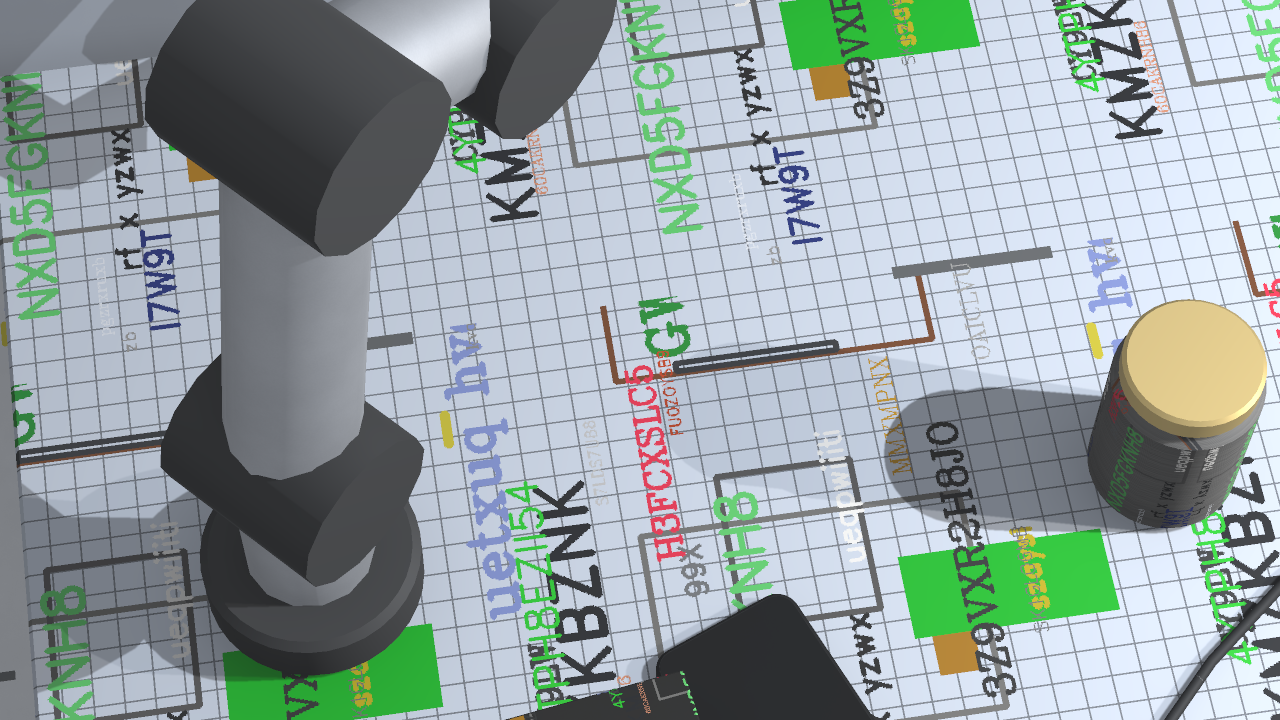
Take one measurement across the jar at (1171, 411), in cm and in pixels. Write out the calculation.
True size: about 7.2 cm
Opposite edges: (1103, 392), (1252, 434)
Size in the image = sqrt((1252 - 1103)^2 + (434 - 392)^2) = 155 px
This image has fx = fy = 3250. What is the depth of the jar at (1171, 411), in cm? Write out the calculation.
Depth = focal length * true size / size in the image = 3250 * 7.2 / 155 = 151.0 cm
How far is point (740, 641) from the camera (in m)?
1.55
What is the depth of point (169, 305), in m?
1.64
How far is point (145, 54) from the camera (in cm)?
171.0
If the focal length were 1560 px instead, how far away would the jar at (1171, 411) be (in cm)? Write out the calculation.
Depth = focal length * true size / size in the image = 1560 * 7.2 / 155 = 72.5 cm
